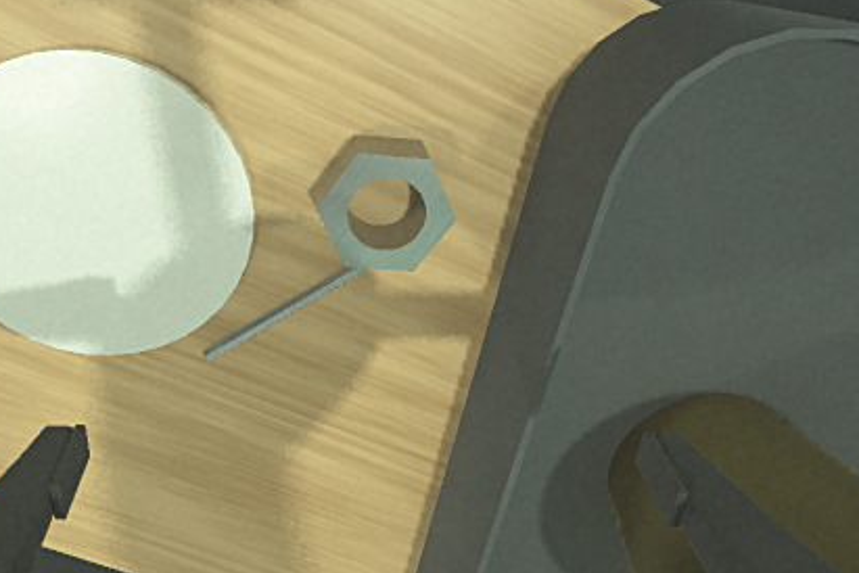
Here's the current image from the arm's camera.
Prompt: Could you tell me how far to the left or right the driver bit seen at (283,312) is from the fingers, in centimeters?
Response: Left by 2.0cm.

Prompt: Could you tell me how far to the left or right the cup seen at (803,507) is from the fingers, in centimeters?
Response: Right by 10.9cm.

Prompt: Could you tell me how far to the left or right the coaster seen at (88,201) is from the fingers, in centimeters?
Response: Left by 7.3cm.

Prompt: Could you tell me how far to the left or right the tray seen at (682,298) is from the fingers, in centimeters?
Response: Right by 9.9cm.

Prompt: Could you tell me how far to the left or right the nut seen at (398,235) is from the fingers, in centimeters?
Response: Right by 1.3cm.

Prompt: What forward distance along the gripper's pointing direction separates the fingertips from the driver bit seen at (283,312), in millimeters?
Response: 77mm.

